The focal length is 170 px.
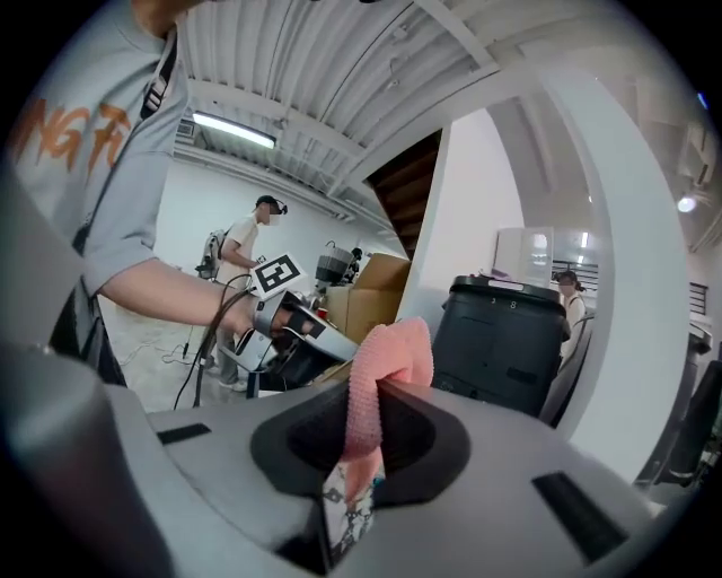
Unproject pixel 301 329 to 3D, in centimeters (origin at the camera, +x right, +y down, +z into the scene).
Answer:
(-7.6, 4.3, 19.7)

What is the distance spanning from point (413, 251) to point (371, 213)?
111.8 centimetres

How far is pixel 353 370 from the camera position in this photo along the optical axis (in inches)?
3.89

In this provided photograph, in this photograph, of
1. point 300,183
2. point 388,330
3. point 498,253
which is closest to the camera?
point 388,330

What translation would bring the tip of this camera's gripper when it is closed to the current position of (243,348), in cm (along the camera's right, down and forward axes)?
(-14.5, 1.5, 7.5)

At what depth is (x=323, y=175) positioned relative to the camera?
2.572 meters

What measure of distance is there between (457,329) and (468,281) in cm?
20.7

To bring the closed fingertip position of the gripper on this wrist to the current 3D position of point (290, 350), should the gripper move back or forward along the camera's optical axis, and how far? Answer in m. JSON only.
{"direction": "forward", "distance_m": 0.105}

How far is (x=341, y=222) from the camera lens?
3528mm

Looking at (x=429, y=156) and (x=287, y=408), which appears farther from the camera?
(x=429, y=156)

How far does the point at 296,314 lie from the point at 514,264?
181.6cm

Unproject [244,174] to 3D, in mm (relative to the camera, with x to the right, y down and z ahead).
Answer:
(-2278, -2260, 2430)

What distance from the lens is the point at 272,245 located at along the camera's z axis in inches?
115.56

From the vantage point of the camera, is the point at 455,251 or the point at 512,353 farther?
the point at 455,251

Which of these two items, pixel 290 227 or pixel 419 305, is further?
pixel 290 227

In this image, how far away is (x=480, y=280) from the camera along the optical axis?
1.963ft

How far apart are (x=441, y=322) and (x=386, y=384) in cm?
78.7

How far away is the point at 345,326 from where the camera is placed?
981 millimetres

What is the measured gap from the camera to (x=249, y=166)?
2.271 meters

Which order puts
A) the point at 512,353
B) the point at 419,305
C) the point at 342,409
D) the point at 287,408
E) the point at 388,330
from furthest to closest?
the point at 419,305, the point at 512,353, the point at 388,330, the point at 342,409, the point at 287,408

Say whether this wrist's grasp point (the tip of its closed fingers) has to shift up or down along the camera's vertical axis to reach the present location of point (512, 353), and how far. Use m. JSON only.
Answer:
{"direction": "down", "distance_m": 0.167}

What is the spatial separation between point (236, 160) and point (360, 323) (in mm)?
3562

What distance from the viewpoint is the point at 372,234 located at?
3.909 meters

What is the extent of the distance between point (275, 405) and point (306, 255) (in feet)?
11.463

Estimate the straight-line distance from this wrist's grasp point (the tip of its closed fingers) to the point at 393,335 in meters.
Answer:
0.036

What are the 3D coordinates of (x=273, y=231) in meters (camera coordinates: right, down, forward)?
(-1.731, -1.175, 2.909)

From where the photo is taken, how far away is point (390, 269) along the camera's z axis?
0.952m
